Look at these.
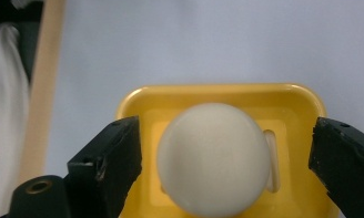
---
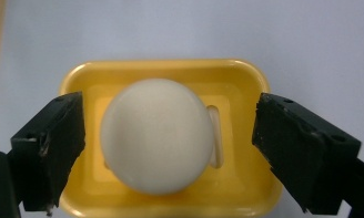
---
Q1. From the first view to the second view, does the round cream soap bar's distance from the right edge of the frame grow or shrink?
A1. grow

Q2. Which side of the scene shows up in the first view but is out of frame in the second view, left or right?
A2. left

